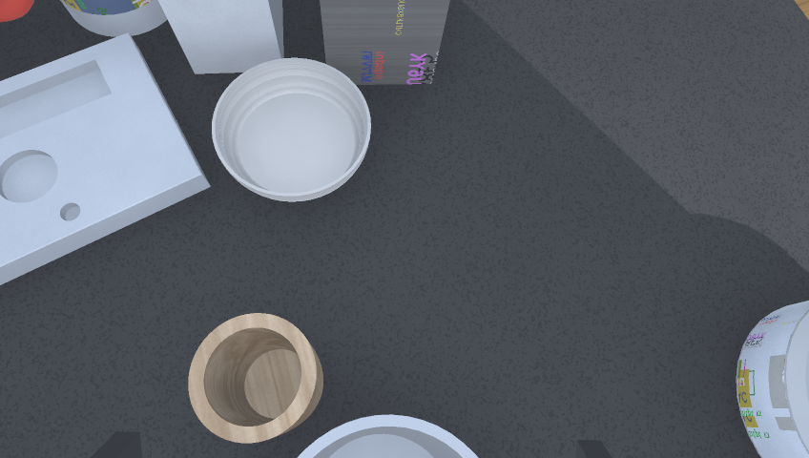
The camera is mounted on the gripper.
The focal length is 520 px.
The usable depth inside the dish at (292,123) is 0.017 meters.
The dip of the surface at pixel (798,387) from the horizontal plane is 45°.
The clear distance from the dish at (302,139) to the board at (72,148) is 0.010 meters.
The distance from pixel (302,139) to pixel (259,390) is 0.109 meters.
